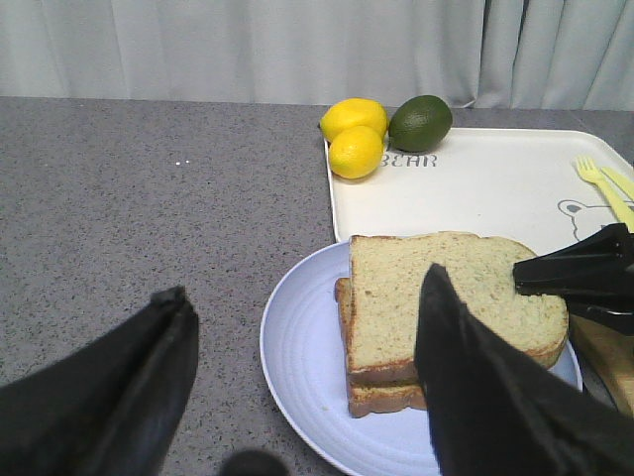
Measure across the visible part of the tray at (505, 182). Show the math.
Actual size ≈ 31.0 cm
Edges: (330, 186), (598, 193)
Apparent size = √((598 − 330)² + (193 − 186)²) = 268 px
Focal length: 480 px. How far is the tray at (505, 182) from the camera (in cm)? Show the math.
Distance from the camera = focal length × actual size ÷ apparent size = 480 × 31.0 ÷ 268 = 55.5 cm
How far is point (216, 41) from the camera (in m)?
0.672
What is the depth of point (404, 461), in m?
0.308
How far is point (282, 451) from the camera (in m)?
0.311
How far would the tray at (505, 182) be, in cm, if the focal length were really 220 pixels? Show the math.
Distance from the camera = focal length × actual size ÷ apparent size = 220 × 31.0 ÷ 268 = 25.4 cm
